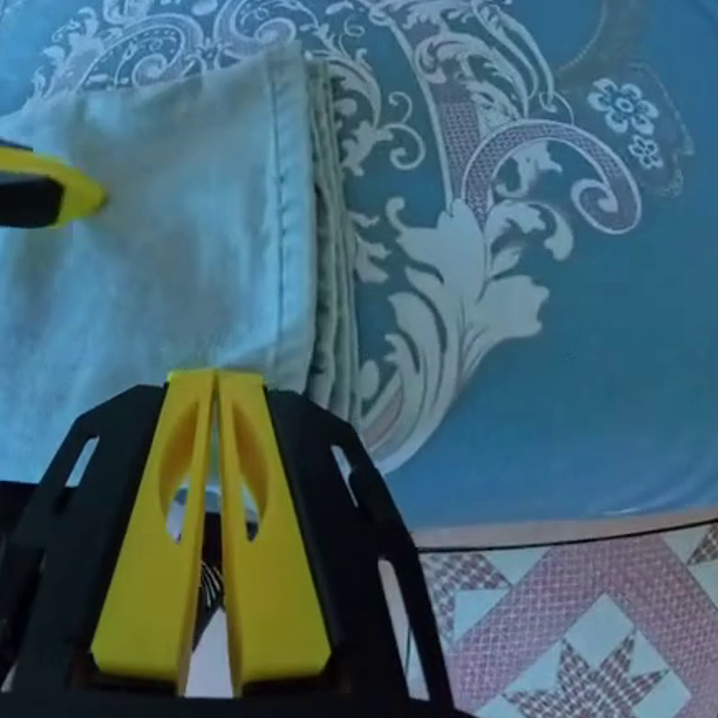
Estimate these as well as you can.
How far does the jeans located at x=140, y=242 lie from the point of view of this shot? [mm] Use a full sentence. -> The estimated depth of the jeans located at x=140, y=242 from the camera is 336 millimeters.
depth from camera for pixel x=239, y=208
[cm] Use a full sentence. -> Pixel x=239, y=208 appears at a camera distance of 33.1 centimeters.
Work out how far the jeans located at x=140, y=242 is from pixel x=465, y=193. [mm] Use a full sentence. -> The direct distance between the jeans located at x=140, y=242 and pixel x=465, y=193 works out to 251 millimeters.
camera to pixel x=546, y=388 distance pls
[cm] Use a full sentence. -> Pixel x=546, y=388 appears at a camera distance of 30.5 centimeters.
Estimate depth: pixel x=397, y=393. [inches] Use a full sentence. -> The camera is separated from pixel x=397, y=393 by 11.9 inches.
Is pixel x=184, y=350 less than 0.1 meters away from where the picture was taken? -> no
